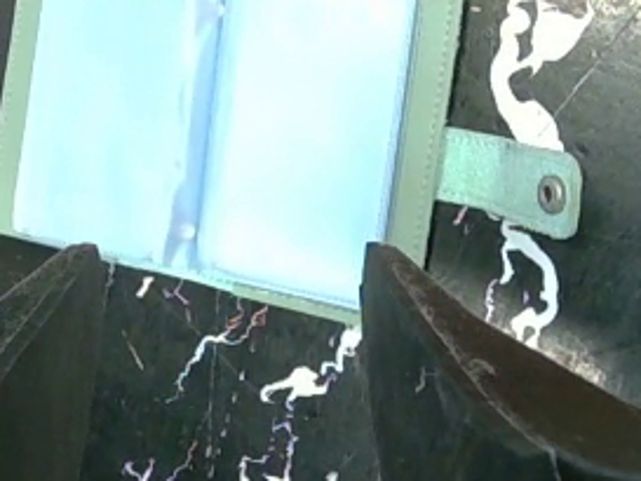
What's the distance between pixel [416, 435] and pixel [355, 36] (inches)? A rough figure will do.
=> 7
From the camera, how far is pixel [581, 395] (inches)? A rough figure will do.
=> 4
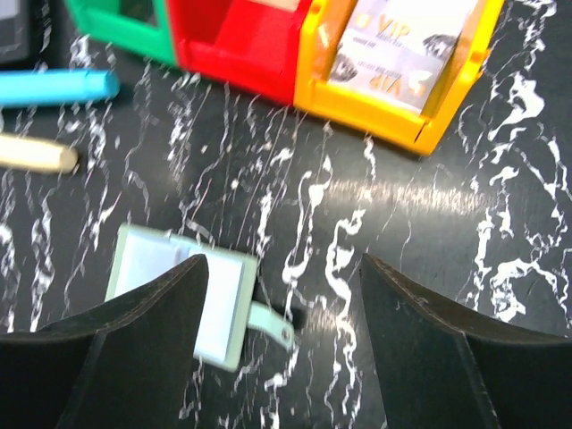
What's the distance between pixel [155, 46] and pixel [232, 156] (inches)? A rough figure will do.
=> 5
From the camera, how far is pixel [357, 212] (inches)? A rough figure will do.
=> 12
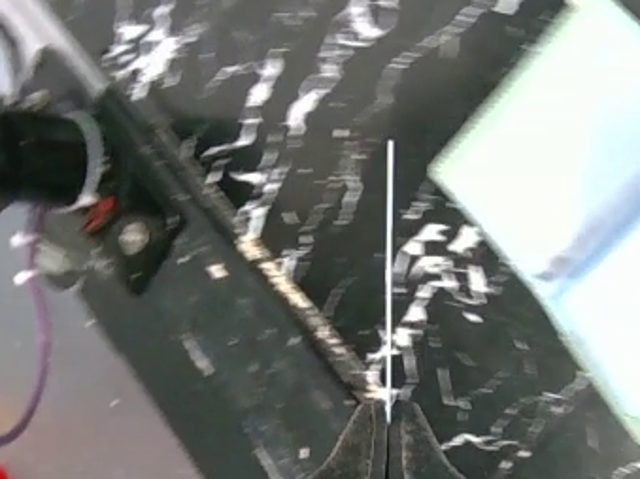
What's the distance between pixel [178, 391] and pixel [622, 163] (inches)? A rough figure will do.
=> 12
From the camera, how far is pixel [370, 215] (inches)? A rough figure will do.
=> 15
